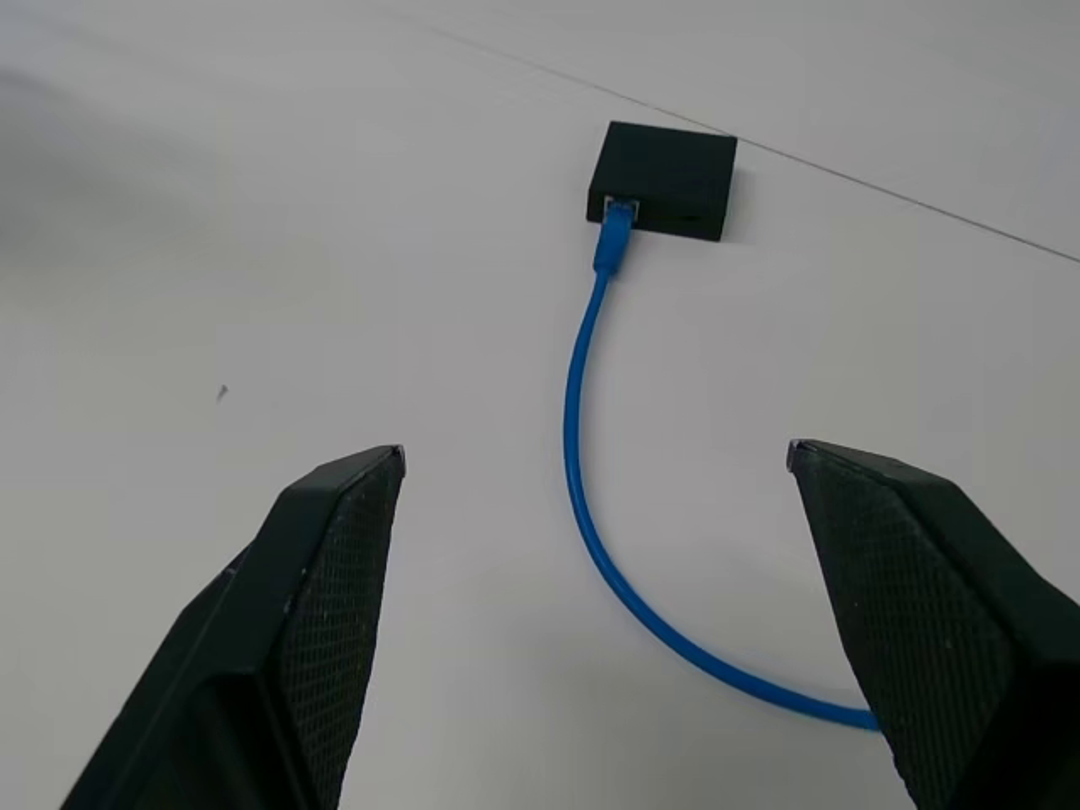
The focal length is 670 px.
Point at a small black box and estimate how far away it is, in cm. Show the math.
Location: (672, 169)
Endpoints: (595, 170), (729, 189)
Size in pixels = sqrt((729 - 595)^2 + (189 - 170)^2) = 135 px
Physical size: about 5.5 cm
Depth = focal length * physical size / size in pixels = 670 * 5.5 / 135 = 27.3 cm
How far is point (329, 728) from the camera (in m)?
0.069
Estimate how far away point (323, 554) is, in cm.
6.8
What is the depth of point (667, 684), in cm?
17.7
